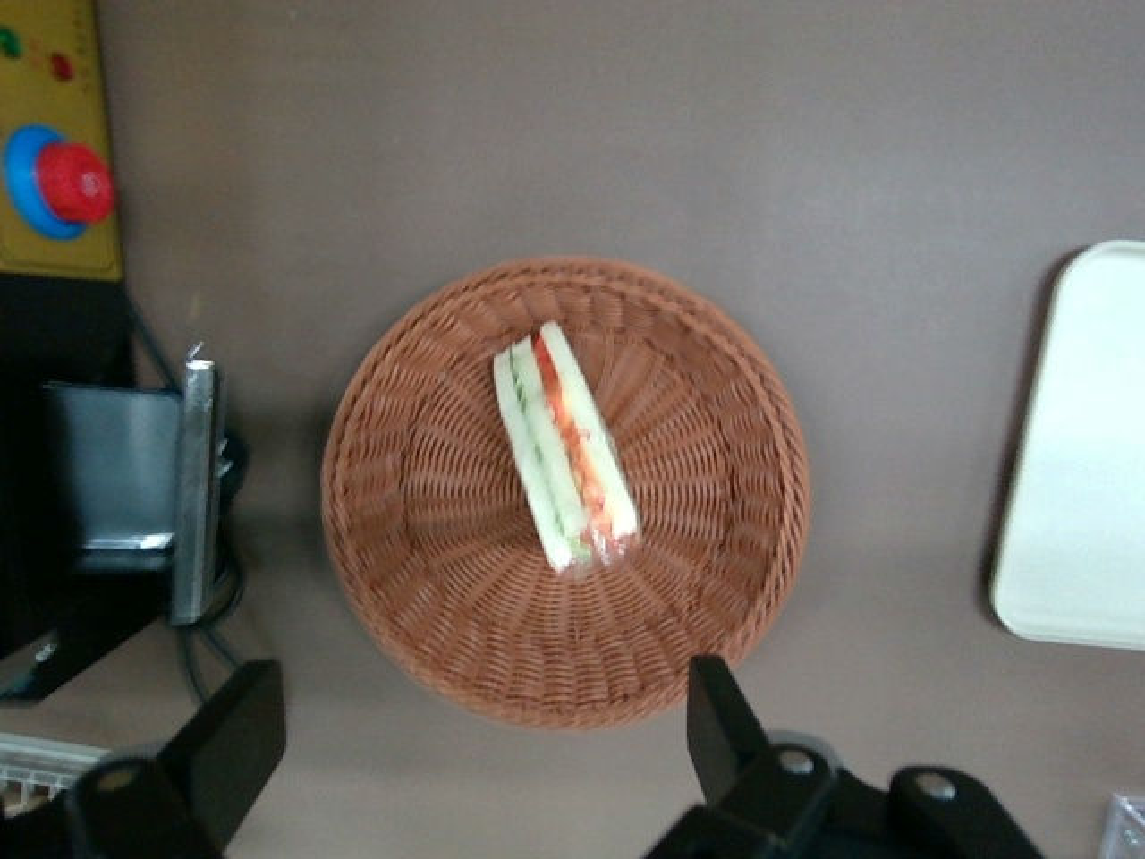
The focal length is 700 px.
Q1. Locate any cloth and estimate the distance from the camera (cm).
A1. I don't see the cloth anywhere in the frame.

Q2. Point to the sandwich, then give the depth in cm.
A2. 564,448, 37 centimetres

